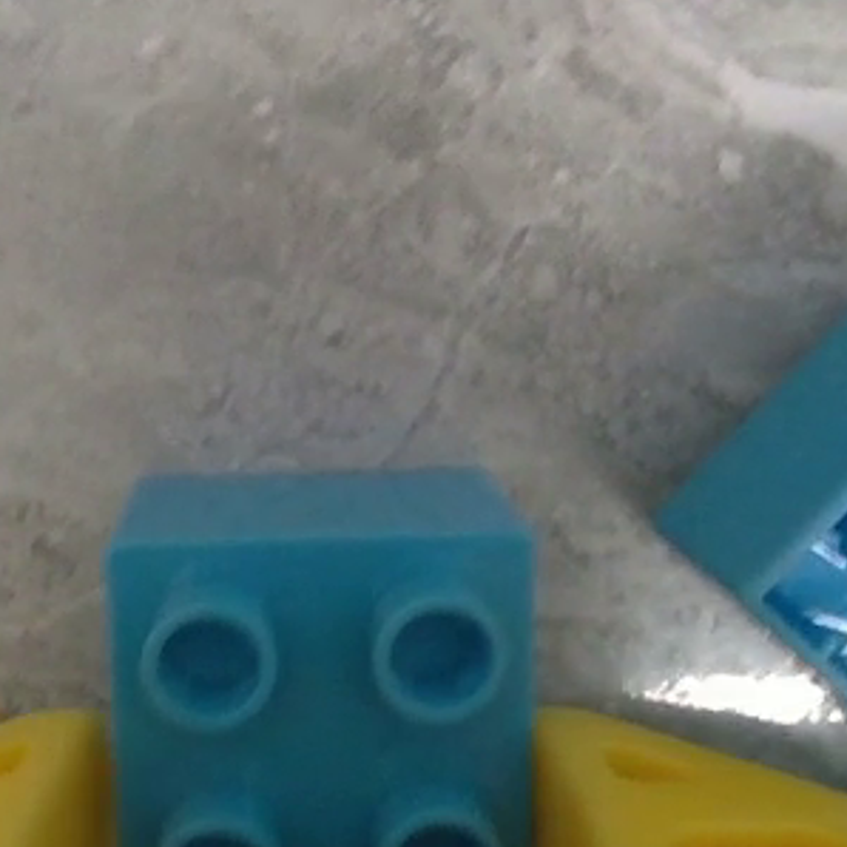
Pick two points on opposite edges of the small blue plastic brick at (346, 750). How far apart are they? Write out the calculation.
Physical size ~ 3.1 cm
Endpoints: (115, 750), (530, 750)
Size in the image = 530 - 115 = 415 px
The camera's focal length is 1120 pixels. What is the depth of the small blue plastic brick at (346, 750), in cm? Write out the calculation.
Distance = focal length * physical size / size in the image = 1120 * 3.1 / 415 = 8.4 cm
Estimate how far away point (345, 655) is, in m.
0.082
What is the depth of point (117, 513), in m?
0.099
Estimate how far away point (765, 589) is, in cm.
7.8
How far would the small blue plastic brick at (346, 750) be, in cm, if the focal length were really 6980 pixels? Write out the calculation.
Distance = focal length * physical size / size in the image = 6980 * 3.1 / 415 = 52.1 cm
